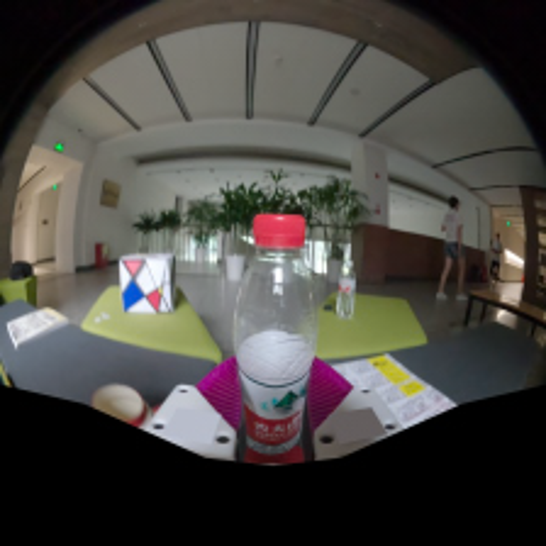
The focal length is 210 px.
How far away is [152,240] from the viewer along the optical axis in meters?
6.386

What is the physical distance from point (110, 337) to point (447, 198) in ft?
31.263

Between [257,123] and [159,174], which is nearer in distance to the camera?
[257,123]

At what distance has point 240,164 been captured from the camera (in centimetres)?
568.7

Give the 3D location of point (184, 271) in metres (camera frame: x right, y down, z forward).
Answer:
(-1.995, -0.013, 4.481)

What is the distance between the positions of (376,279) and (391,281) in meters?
0.606

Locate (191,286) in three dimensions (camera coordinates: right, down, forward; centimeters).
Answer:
(-128.2, 21.9, 316.4)

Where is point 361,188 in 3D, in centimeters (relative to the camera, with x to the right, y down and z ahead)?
(181.7, -171.3, 388.0)

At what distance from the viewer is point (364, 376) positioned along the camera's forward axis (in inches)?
15.77

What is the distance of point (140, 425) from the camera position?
15.3cm

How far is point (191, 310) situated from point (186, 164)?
613.7cm

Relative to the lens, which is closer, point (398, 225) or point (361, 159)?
point (361, 159)

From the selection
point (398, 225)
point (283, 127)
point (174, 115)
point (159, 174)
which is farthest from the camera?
point (398, 225)

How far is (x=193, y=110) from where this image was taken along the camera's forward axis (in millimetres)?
2833

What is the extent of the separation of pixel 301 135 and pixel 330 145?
0.780 metres

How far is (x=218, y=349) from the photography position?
537 mm

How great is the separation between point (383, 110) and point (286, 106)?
1700mm

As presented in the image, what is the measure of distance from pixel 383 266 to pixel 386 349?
4.135 meters

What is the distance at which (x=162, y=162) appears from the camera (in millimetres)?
4993

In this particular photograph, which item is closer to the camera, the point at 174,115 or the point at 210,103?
the point at 210,103

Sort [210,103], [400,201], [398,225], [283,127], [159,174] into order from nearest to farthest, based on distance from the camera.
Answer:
[210,103] → [283,127] → [159,174] → [400,201] → [398,225]

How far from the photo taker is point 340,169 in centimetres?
545.8

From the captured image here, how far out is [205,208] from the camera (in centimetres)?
582.5
